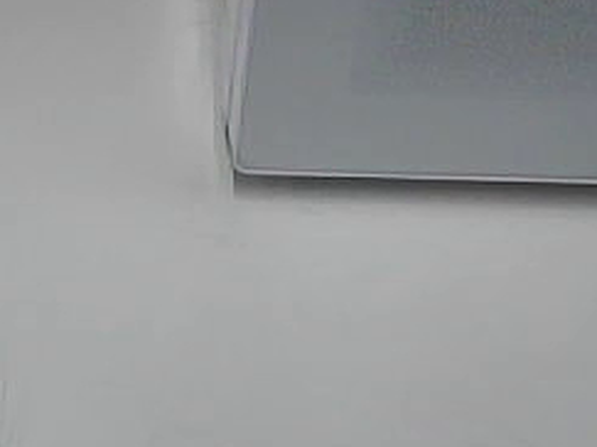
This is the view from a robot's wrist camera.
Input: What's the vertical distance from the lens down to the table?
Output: 372 mm
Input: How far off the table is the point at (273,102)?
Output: 59 mm
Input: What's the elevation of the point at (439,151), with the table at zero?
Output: 30 mm
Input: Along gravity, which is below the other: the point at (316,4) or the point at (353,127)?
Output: the point at (353,127)
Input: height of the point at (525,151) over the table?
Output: 31 mm
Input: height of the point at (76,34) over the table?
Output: 0 mm
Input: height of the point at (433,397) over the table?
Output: 0 mm
